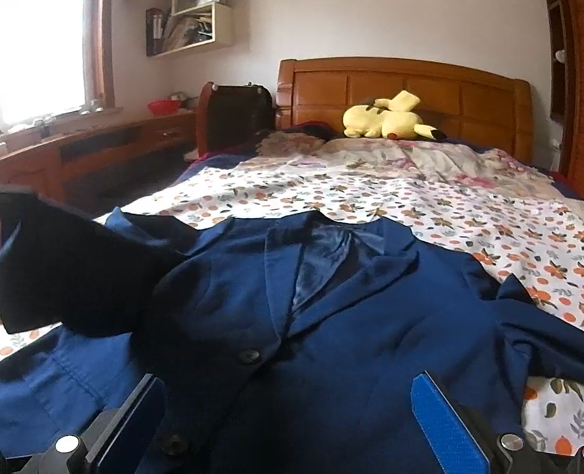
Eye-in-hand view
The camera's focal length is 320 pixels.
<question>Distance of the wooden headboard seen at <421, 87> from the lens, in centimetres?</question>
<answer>157.2 cm.</answer>
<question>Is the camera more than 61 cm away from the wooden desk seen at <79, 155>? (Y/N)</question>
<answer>Y.</answer>
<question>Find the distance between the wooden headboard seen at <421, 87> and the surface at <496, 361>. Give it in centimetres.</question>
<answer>173.8 cm.</answer>
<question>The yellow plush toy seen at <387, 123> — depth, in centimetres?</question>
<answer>150.8 cm.</answer>
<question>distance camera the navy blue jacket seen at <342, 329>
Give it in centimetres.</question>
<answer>30.6 cm.</answer>
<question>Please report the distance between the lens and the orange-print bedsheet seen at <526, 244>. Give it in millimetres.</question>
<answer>508 mm.</answer>
